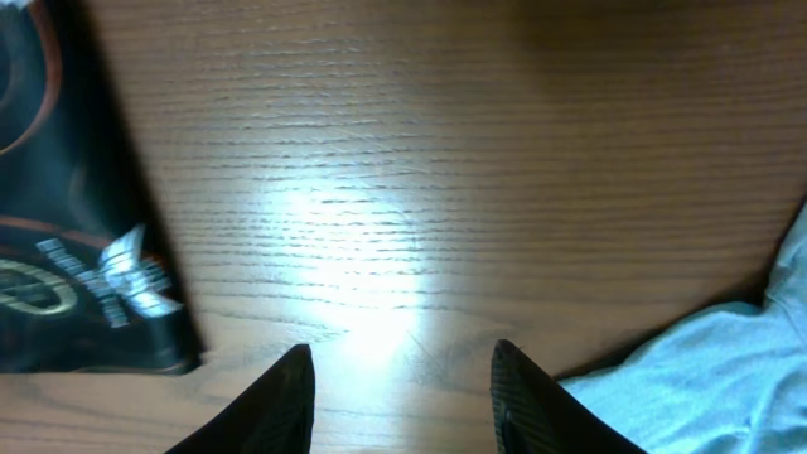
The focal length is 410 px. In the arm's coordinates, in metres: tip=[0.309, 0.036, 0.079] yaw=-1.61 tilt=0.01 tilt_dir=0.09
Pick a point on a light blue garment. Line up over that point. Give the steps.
Light blue garment: pixel (704, 395)
Where the gripper would land: (401, 217)
Offset right in the picture ≈ 0.165 m
Offset up in the picture ≈ -0.102 m
Picture right, in the arm's axes = (cos(yaw), sin(yaw)) = (cos(-1.61), sin(-1.61)) = (-0.039, -0.999)
Picture up, in the arm's axes = (-sin(yaw), cos(yaw)) = (0.999, -0.039)
Move = offset right × picture right + offset up × picture up = 0.165 × (-0.039, -0.999) + (-0.102) × (0.999, -0.039) = (-0.108, -0.161) m
Goal = tip + move = (0.309, 0.036) + (-0.108, -0.161) = (0.201, -0.125) m
Length of the move = √((-0.108)² + (-0.161)²) = 0.194 m
Already lined up (within 0.02 m)? 0.194 ≥ 0.02, so no
